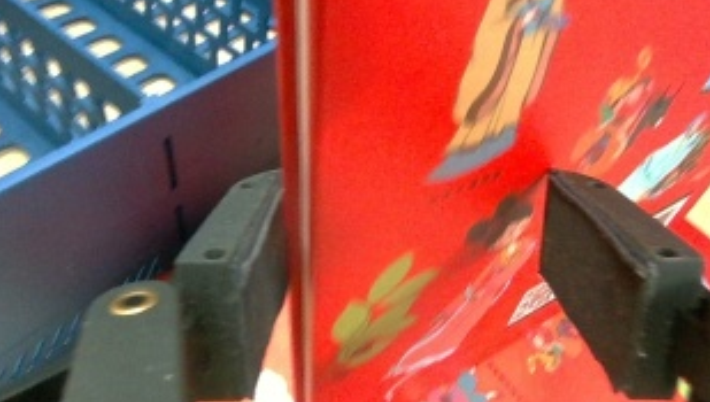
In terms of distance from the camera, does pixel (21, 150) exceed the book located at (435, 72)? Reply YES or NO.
YES
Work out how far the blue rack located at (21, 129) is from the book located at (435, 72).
Around 24.5 cm
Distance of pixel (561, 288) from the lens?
Around 8.8 cm
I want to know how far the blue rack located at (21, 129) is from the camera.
Around 23.9 cm
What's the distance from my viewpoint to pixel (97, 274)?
Around 17.6 cm
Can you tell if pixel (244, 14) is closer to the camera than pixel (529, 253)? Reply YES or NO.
NO
